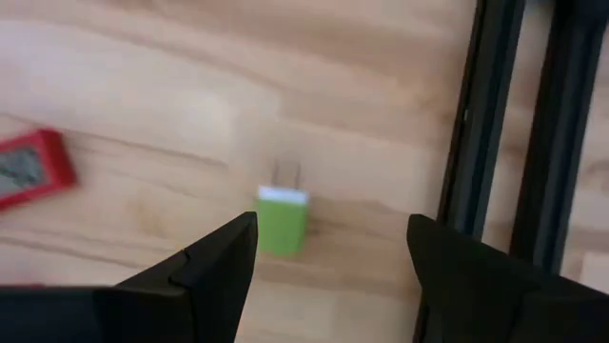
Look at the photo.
Which one is farther, camera-wise: the spot at pixel (588,268) or the spot at pixel (498,315)?
=> The spot at pixel (588,268).
Please report the distance between the lens and the black frame rail near (476,143).
=> 19 cm.
Hey, which is nearer the camera, the spot at pixel (190,269) or the spot at pixel (100,298)?
=> The spot at pixel (100,298).
Length of the straight line joining the black frame rail near (476,143) and the spot at pixel (184,236)?
=> 19 cm.
Report the point-to-point distance between the spot at pixel (588,268) and the spot at pixel (100,298).
=> 28 cm.
Depth estimate for the spot at pixel (184,236), please.
=> 19 cm.
please estimate depth for the spot at pixel (133,51)
=> 19 cm.
